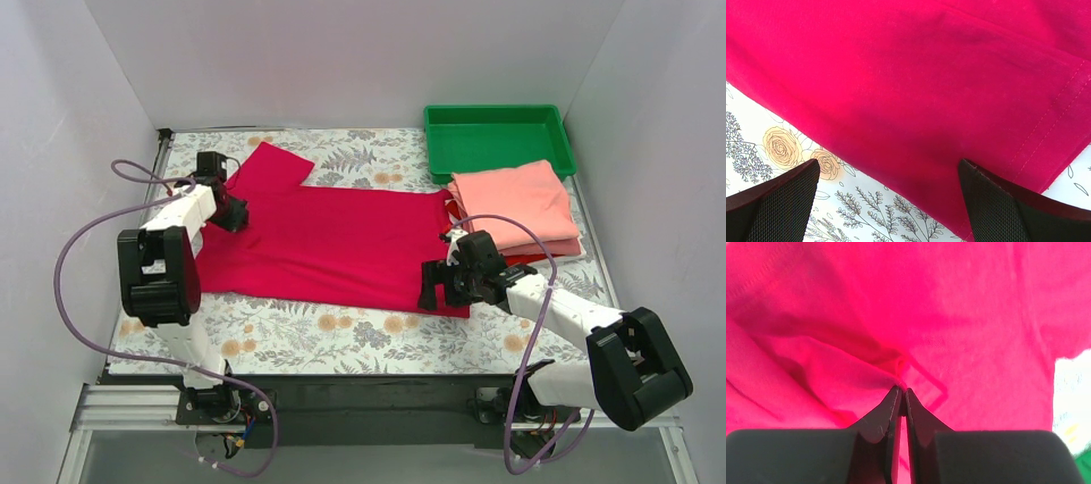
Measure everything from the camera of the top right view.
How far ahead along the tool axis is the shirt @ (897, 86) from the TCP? 3.7 centimeters
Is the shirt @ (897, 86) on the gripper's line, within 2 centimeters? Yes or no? no
